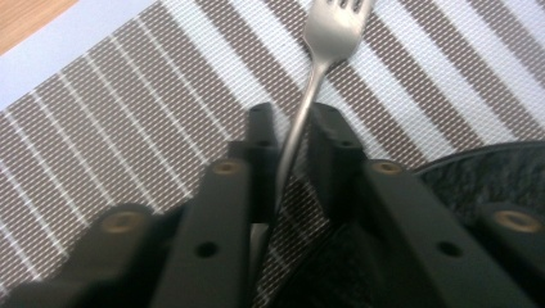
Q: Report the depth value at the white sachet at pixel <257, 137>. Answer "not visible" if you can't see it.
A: not visible
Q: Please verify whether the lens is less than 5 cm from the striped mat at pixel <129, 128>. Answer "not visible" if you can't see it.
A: No
